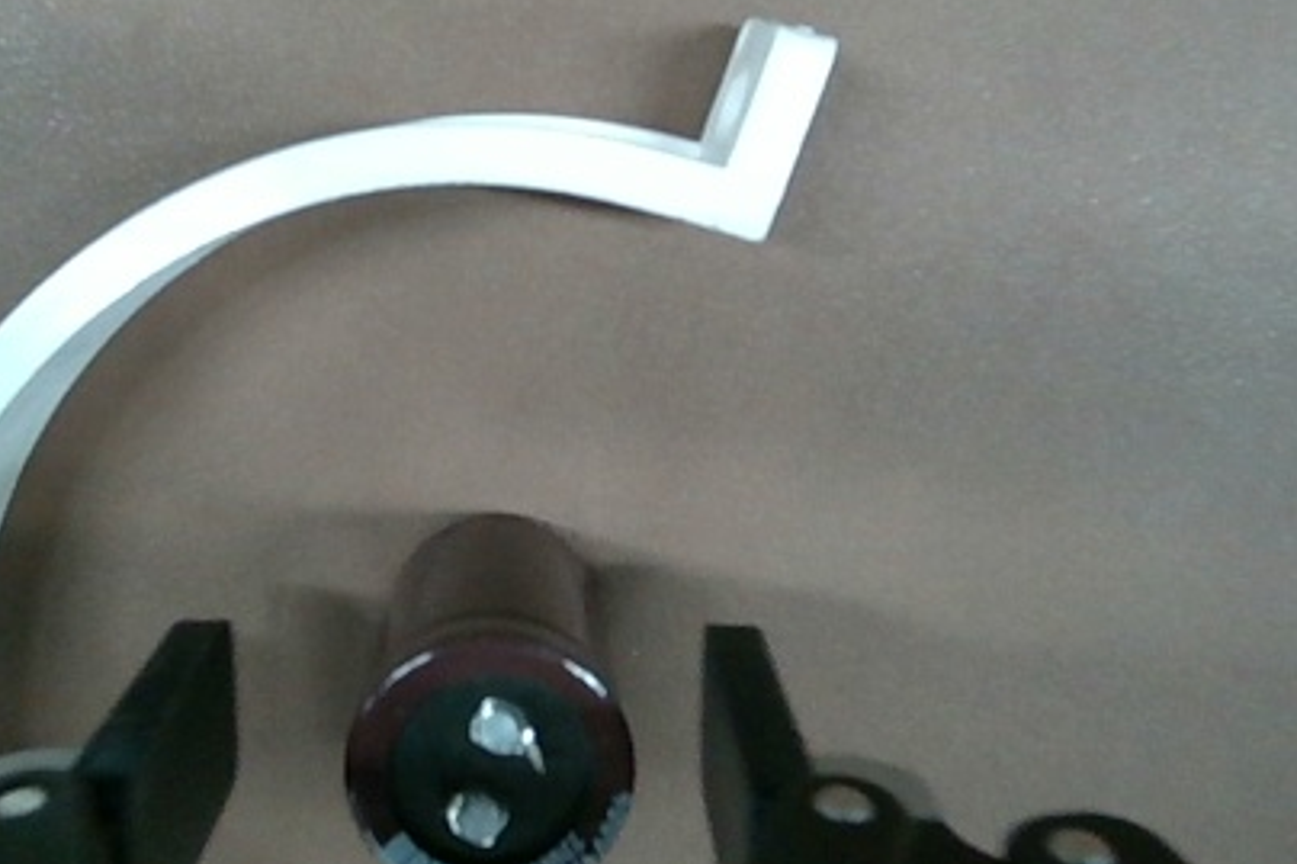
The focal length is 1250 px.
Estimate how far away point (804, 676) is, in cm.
16.9
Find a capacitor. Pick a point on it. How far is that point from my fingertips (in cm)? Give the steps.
Where the fingertips would meet: pixel (464, 728), depth ≈ 16.4 cm
Capacitor: pixel (486, 740), depth ≈ 11.9 cm
Forward = object depth - fingertip depth = 11.9 - 16.4 = -4.5 cm
Right of the fingertips ≈ 0.5 cm
Down from the fingertips ≈ -1.6 cm
Straight-line distance = sqrt(forward^2 + right^2 + down^2) = sqrt((-4.5)^2 + 0.5^2 + (-1.6)^2) = 4.8 cm
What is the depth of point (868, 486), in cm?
16.8
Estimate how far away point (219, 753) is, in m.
0.152
